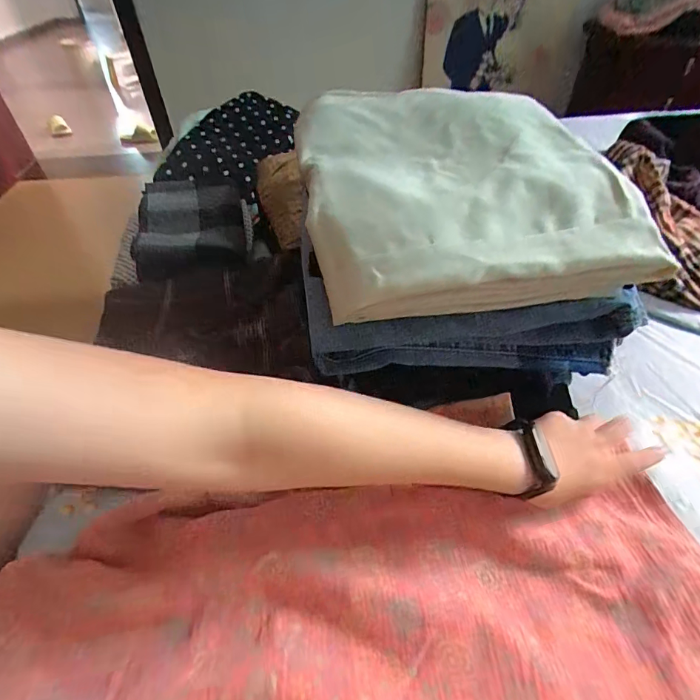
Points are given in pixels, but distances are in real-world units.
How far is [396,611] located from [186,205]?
1.994 ft

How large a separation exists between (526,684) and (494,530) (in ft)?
0.32

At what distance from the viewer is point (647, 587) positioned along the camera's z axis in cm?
32.3

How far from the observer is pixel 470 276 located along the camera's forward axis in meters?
0.26

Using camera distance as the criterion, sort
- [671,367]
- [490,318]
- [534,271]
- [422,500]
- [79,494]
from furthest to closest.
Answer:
[671,367] → [79,494] → [422,500] → [490,318] → [534,271]

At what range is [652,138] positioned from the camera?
0.84 m

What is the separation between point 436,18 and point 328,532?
2.19 metres

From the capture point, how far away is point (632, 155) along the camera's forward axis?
0.60 meters

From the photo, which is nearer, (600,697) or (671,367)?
(600,697)

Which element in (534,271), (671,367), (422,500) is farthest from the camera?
(671,367)

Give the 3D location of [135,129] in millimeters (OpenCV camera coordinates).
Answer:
(-1184, -1217, 2312)

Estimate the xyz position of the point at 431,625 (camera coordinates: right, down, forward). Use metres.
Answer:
(0.059, 0.198, 0.301)

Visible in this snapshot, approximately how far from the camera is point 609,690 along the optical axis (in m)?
0.28

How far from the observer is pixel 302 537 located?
34.1 centimetres

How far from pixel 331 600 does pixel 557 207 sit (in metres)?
0.32

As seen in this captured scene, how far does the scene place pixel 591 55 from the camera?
58.89 inches

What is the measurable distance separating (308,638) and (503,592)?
153mm

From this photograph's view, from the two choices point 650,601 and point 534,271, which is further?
point 650,601

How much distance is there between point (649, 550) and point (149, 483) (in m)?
0.38

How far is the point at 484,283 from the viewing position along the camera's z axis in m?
0.27

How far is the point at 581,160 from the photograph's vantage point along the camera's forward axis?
0.31 meters

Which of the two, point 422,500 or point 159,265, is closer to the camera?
point 422,500

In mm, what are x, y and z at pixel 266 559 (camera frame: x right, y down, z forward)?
(-62, 157, 315)
